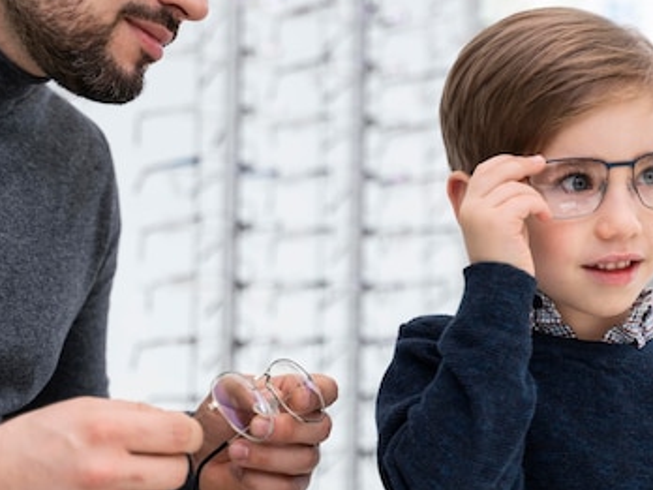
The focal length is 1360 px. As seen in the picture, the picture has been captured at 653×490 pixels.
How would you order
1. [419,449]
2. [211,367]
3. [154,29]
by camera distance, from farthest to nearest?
[211,367] → [154,29] → [419,449]

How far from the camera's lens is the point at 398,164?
2671 millimetres

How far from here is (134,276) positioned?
223cm

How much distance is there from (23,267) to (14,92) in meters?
0.17

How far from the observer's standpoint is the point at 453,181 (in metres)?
1.18

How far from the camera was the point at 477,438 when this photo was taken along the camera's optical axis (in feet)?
3.25

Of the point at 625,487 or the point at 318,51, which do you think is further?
the point at 318,51

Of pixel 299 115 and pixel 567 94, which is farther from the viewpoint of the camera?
pixel 299 115

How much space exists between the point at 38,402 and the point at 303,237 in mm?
1112

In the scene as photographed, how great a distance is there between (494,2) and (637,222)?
1902mm

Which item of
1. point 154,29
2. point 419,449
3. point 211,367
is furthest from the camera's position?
point 211,367

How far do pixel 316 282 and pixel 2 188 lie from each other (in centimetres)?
127

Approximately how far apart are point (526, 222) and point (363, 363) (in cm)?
151

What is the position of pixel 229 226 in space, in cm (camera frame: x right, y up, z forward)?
(-17, 3, 236)

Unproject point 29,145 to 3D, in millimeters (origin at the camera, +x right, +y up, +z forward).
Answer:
(-289, 97, 1335)

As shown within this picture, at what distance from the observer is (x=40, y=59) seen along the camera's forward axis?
1286 mm

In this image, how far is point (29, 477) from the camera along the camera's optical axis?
930mm

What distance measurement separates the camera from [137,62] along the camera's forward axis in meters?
1.32

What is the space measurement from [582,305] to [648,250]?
7 centimetres

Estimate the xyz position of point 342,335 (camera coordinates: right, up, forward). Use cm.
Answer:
(3, -17, 257)

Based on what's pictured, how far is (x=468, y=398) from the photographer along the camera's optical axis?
1.01 meters

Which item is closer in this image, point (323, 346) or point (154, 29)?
point (154, 29)

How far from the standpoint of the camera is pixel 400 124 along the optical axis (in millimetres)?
2640
